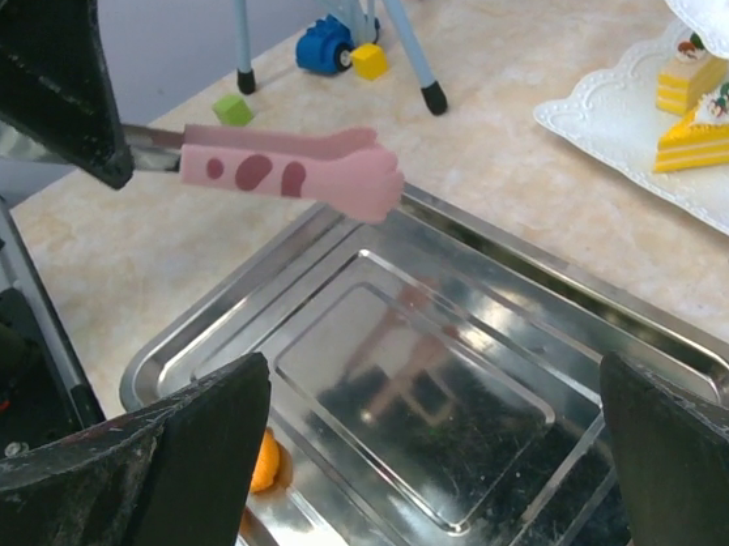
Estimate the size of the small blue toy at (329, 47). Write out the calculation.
Real size ≈ 6.0 cm
Opposite edges: (311, 71), (347, 26)
Apparent size = √((347 − 311)² + (71 − 26)²) = 58 px
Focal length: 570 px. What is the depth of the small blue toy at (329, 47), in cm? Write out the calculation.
Depth = focal length × real size / apparent size = 570 × 6.0 / 58 = 59.0 cm
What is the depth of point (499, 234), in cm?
40.8
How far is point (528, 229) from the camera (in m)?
0.410
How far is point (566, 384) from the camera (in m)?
0.327
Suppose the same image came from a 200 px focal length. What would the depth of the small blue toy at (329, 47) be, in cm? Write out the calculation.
Depth = focal length × real size / apparent size = 200 × 6.0 / 58 = 20.7 cm
